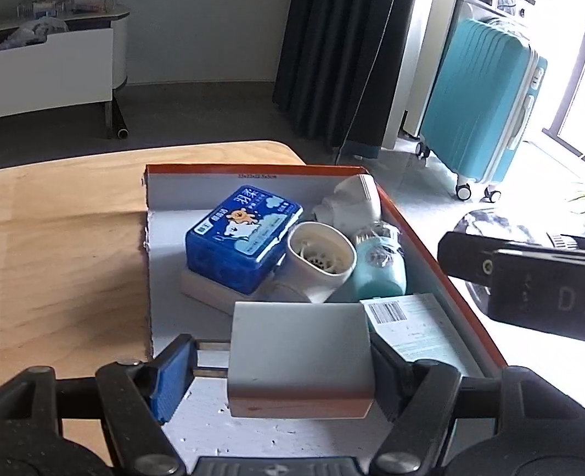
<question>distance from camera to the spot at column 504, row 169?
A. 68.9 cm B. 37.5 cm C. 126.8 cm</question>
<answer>C</answer>
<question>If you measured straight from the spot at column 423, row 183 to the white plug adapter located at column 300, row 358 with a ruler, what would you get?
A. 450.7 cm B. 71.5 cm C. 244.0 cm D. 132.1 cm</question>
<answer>D</answer>
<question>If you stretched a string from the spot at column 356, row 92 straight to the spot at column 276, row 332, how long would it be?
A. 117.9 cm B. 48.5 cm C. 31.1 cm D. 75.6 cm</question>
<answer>A</answer>
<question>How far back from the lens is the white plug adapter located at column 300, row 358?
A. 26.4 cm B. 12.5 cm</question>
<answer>B</answer>
